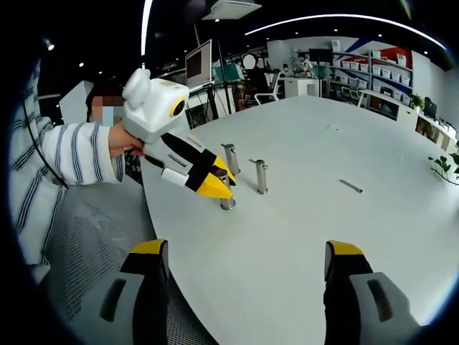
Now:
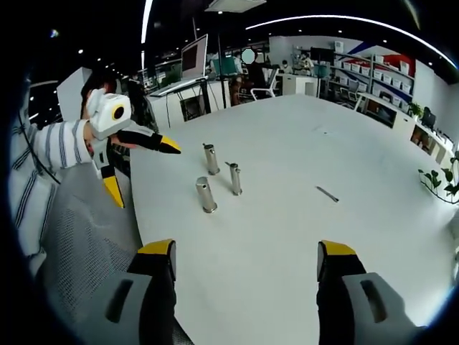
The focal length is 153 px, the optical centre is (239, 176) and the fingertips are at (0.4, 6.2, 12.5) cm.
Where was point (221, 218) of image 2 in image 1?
[243, 215]
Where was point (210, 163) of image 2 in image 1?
[230, 163]
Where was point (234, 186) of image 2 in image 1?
[260, 184]
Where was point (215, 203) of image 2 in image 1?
[234, 200]
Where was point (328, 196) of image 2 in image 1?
[351, 188]
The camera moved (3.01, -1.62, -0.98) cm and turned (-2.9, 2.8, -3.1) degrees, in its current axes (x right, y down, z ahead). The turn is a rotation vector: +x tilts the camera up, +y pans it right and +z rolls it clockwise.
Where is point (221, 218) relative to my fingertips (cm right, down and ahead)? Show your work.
In image 1: (243, 215)
Lens distortion: too large to triangulate
Estimated depth ≈ 24.4 cm
Right of the camera ≈ -3.0 cm
Down from the camera ≈ 6.9 cm
Offset = (right, down, depth) - fingertips = (-3.0, 6.9, 24.4) - (0.4, 6.2, 12.5) = (-3.4, 0.7, 11.9) cm
Between the fingers? no
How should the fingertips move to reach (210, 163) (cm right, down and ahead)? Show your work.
In image 1: (230, 163)
Lens distortion: too large to triangulate
Estimated depth ≈ 31.2 cm
Right of the camera = (x - centre x) * depth / focal length = (210 - 239) * 31.2 / 153 = -5.9 cm
Down from the camera = (y - centre y) * depth / focal length = (163 - 176) * 31.2 / 153 = -2.7 cm
Offset = (right, down, depth) - fingertips = (-5.9, -2.7, 31.2) - (0.4, 6.2, 12.5) = (-6.3, -8.9, 18.7) cm
Between the fingers? no
